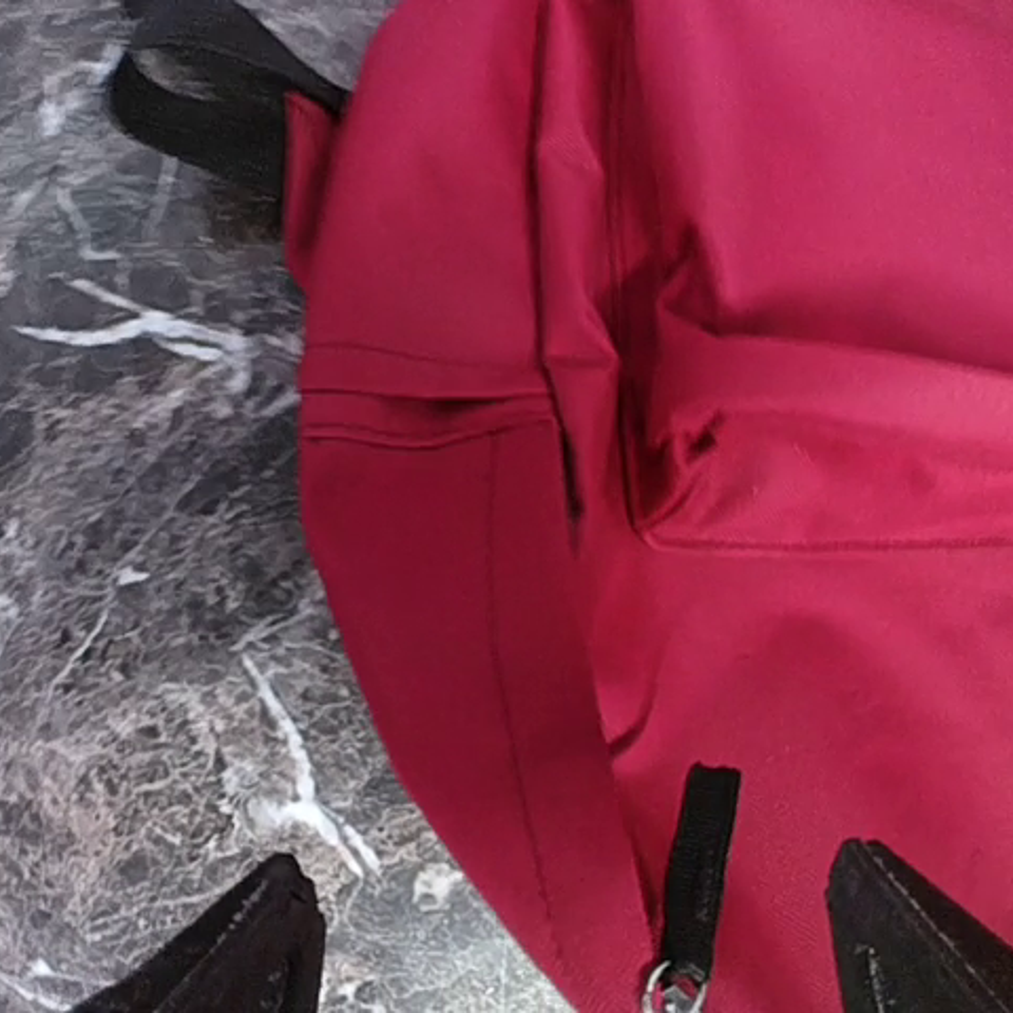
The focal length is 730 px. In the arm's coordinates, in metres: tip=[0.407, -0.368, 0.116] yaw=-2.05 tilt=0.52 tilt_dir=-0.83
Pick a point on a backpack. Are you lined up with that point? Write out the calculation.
Backpack: pixel (779, 391)
Where the gripper would land: (549, 829)
Error right in the image ≈ 0.057 m
Error up in the image ≈ 0.084 m
Image right, in the arm's axes = (cos(yaw), sin(yaw)) = (cos(-2.05), sin(-2.05)) = (-0.461, -0.887)
Image up, in the arm's axes = (-sin(yaw), cos(yaw)) = (0.887, -0.461)
Move = error right · image right + error up · image up = 0.057 · (-0.461, -0.887) + 0.084 · (0.887, -0.461) = (0.048, -0.089) m
New position = tip + move = (0.407, -0.368) + (0.048, -0.089) = (0.455, -0.457) m
Length of the move = √(0.048² + (-0.089)²) = 0.101 m
Lined up (within 0.02 m)? 0.101 ≥ 0.02, so no
